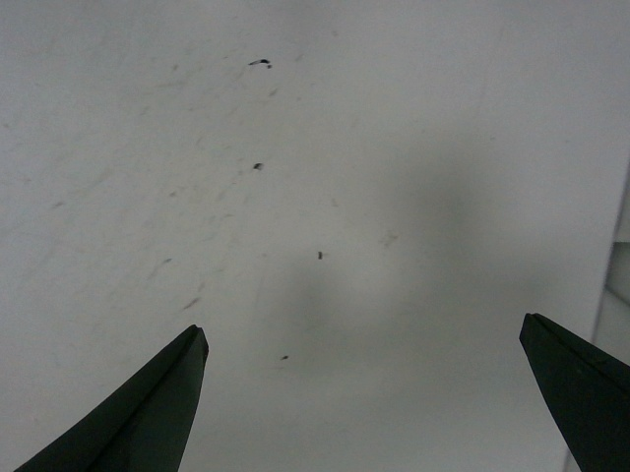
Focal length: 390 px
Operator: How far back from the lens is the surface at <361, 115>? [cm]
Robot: 19.6 cm.
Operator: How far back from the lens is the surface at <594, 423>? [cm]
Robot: 7.8 cm.
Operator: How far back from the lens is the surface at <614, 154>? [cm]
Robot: 24.9 cm.
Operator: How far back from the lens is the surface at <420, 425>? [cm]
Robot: 26.2 cm.
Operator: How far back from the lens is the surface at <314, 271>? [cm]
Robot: 21.1 cm.
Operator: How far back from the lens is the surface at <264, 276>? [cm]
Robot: 20.4 cm.
